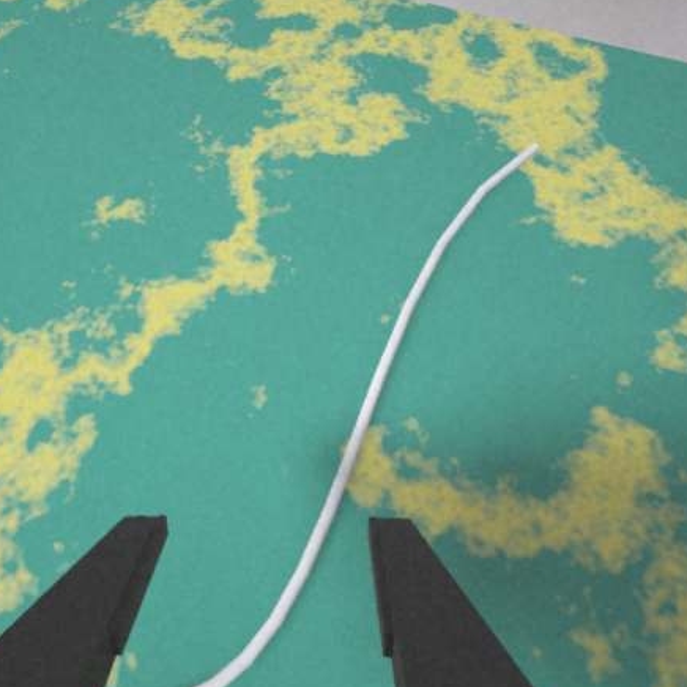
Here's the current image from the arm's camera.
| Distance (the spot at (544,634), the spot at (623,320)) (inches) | 4.3 |
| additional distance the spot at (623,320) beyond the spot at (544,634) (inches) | 1.8 |
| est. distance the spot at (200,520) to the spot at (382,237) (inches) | 4.8 |
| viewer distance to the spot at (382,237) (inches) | 8.0 |
